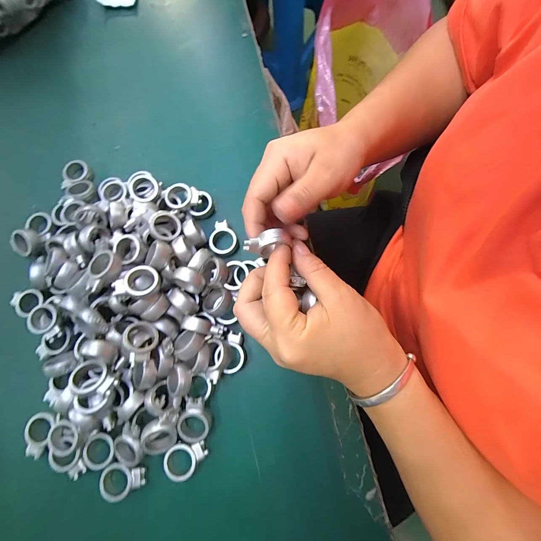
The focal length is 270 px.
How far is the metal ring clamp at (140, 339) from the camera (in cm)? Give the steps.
Edge pixels: (121, 337), (159, 337)
Real span ≈ 2.9 cm
Apparent span = 159 - 121 = 38 px
Distance from the camera = focal length × real span / apparent span = 270 × 2.9 / 38 = 20.6 cm
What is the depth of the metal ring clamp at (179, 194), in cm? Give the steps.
Edge pixels: (162, 195), (199, 195)
Real span ≈ 3.5 cm
Apparent span = 199 - 162 = 37 px
Distance from the camera = focal length × real span / apparent span = 270 × 3.5 / 37 = 25.5 cm
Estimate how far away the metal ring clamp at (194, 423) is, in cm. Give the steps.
Edge pixels: (191, 397), (191, 444)
Real span ≈ 3.9 cm
Apparent span = 444 - 397 = 47 px
Distance from the camera = focal length × real span / apparent span = 270 × 3.9 / 47 = 22.4 cm
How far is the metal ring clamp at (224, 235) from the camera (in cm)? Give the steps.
Edge pixels: (224, 219), (224, 257)
Real span ≈ 3.6 cm
Apparent span = 257 - 219 = 38 px
Distance from the camera = focal length × real span / apparent span = 270 × 3.6 / 38 = 25.6 cm
